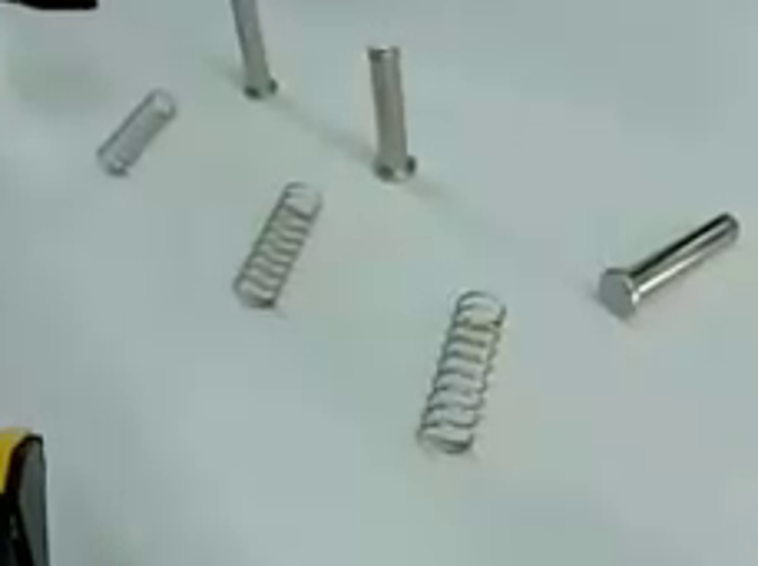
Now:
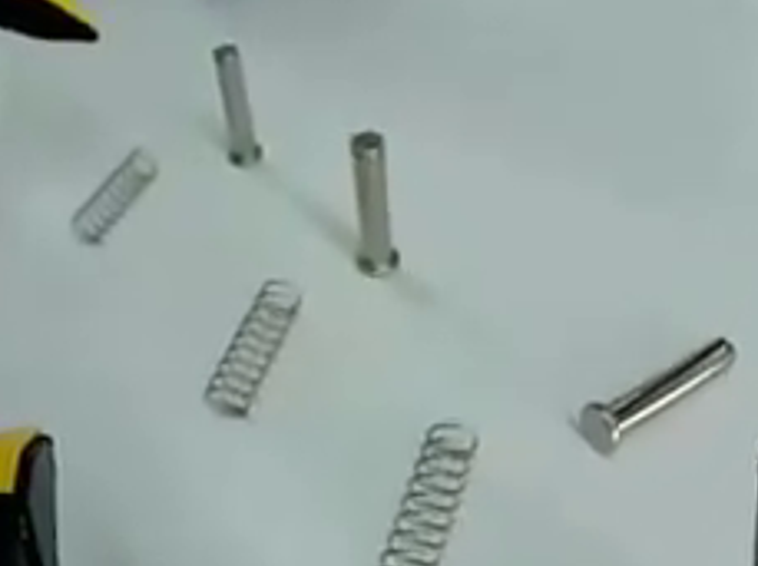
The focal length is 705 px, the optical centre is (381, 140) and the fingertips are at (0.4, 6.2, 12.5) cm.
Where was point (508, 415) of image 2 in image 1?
[530, 287]
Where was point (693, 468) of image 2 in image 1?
[707, 332]
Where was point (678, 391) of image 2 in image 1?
[691, 258]
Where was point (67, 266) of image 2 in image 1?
[92, 197]
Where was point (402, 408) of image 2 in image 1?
[426, 286]
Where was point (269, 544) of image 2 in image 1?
[307, 418]
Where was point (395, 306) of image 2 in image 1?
[413, 204]
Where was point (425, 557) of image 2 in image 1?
[463, 419]
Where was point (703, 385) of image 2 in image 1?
[713, 253]
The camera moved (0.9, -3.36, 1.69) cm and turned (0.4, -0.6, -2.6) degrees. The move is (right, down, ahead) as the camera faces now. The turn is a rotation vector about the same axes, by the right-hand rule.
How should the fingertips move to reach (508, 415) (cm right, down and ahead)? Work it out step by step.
In image 1: (530, 287)
Lens distortion: too large to triangulate
Depth ≈ 20.9 cm
Right of the camera ≈ 4.0 cm
Down from the camera ≈ 8.7 cm
From the fingertips = (right, down, depth) − fingertips = (4.0, 8.7, 20.9) − (0.4, 6.2, 12.5) = (3.6, 2.5, 8.4) cm
Would the fingertips close on that exact spot? no
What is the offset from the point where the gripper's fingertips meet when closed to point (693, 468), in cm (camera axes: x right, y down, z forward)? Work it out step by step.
In image 1: (707, 332)
Lens distortion: too large to triangulate
Depth ≈ 18.3 cm
Right of the camera ≈ 9.5 cm
Down from the camera ≈ 10.0 cm
From the fingertips = (right, down, depth) − fingertips = (9.5, 10.0, 18.3) − (0.4, 6.2, 12.5) = (9.1, 3.8, 5.8) cm
Would the fingertips close on that exact spot? no
